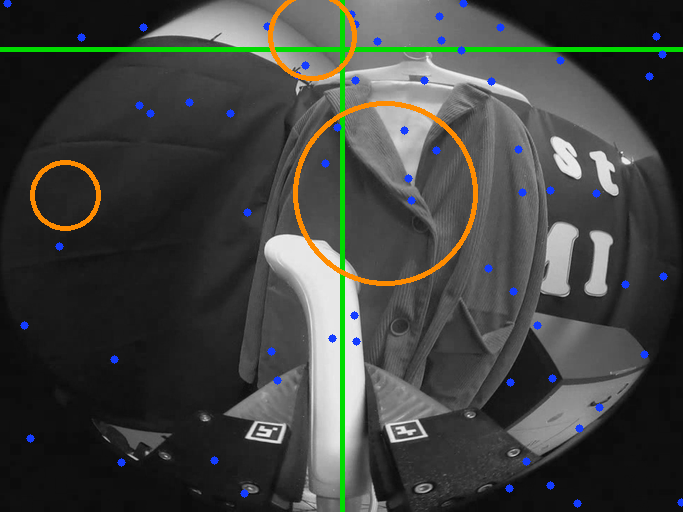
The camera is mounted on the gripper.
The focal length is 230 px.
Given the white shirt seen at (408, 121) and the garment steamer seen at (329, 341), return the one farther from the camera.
white shirt

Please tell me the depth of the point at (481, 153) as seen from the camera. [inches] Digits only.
8.2

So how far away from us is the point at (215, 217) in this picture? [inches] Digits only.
26.9

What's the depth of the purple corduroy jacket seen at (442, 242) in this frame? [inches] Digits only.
8.5

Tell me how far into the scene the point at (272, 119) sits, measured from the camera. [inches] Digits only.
31.9

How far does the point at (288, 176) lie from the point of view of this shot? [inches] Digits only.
11.7

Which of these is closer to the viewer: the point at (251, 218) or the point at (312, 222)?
point at (312, 222)

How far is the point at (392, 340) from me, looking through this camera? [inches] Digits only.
9.0

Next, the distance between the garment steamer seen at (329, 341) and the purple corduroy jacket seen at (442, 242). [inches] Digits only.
6.4

